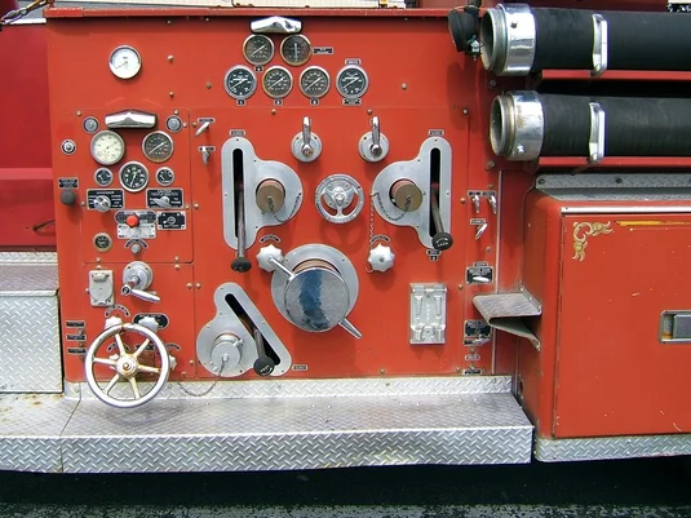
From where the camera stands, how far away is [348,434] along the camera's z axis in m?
3.09

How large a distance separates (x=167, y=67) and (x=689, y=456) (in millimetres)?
2860

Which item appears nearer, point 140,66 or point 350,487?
point 140,66

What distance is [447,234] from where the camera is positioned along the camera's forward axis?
3.10 metres

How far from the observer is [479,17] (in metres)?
3.08

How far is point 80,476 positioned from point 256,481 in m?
0.87

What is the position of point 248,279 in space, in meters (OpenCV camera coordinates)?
(-0.40, 0.09, 3.30)

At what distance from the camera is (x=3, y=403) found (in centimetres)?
333

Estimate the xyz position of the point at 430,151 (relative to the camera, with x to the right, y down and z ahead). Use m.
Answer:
(0.35, -0.44, 3.24)

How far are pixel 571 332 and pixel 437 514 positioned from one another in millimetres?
1081

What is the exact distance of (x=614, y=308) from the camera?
297 cm

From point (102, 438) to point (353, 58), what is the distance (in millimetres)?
1767

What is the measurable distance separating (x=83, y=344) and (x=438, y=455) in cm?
153

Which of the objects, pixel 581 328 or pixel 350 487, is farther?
pixel 350 487

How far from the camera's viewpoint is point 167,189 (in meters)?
3.23

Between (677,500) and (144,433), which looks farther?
(677,500)

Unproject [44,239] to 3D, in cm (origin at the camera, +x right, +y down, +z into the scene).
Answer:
(-144, -9, 383)

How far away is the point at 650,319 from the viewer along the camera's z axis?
9.82ft

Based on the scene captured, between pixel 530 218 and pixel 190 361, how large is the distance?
1.53 meters

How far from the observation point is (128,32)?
3.12 metres

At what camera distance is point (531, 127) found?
293 cm
